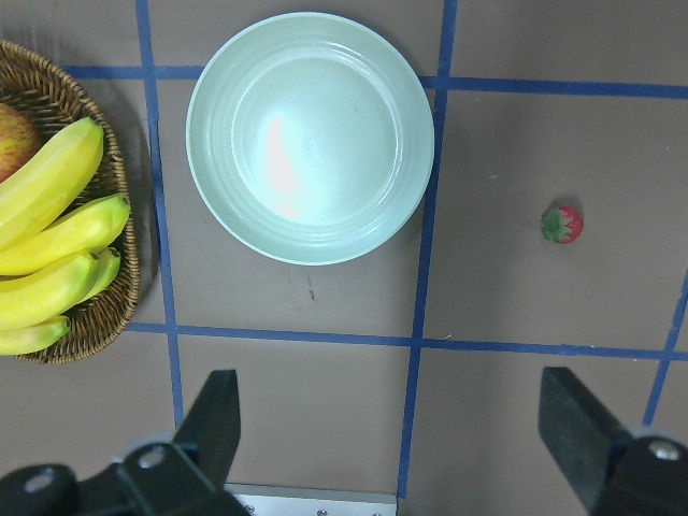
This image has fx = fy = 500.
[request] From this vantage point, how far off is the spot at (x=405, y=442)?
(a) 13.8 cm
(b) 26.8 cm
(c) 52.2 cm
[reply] (c)
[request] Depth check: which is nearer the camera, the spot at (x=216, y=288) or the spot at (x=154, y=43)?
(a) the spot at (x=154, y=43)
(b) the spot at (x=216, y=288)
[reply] (a)
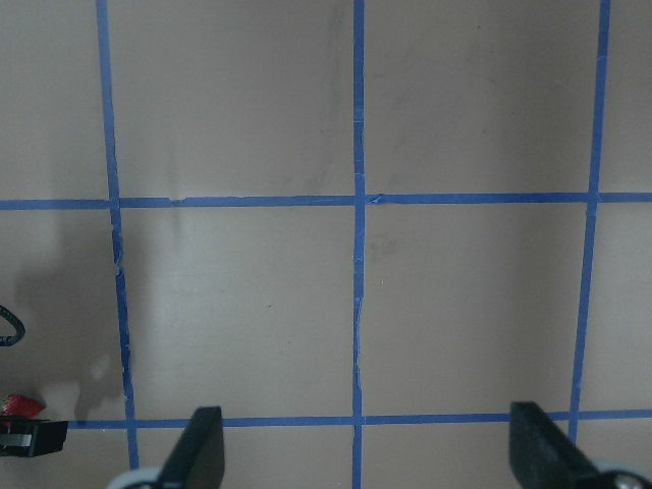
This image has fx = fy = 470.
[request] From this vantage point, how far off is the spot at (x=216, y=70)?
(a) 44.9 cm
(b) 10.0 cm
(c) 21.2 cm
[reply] (a)
